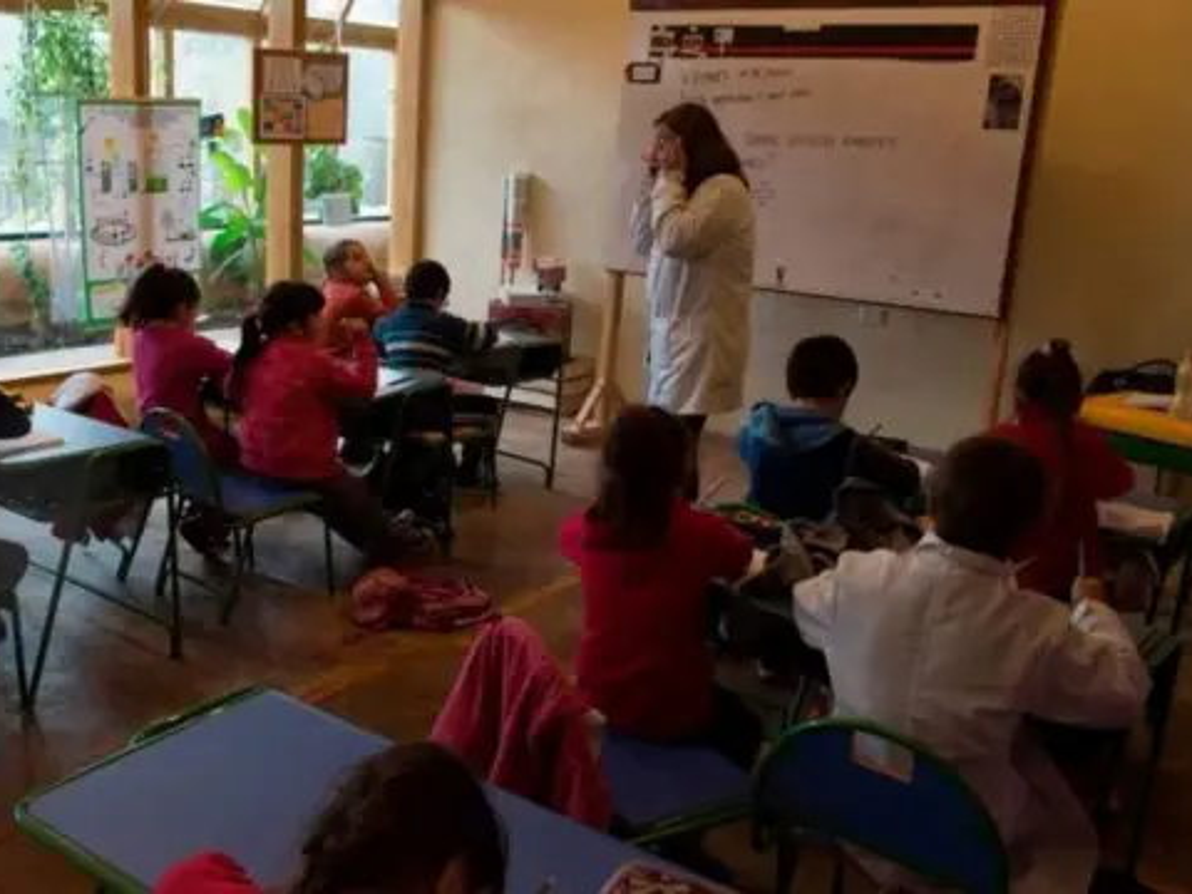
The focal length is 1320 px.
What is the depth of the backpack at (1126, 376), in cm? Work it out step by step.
Opposite edges: (1088, 380), (1175, 379)
Real size: about 31.8 cm
Apparent size = sqrt((1175 - 1088)^2 + (380 - 379)^2) = 87 px
Distance = focal length * real size / apparent size = 1320 * 31.8 / 87 = 482.5 cm
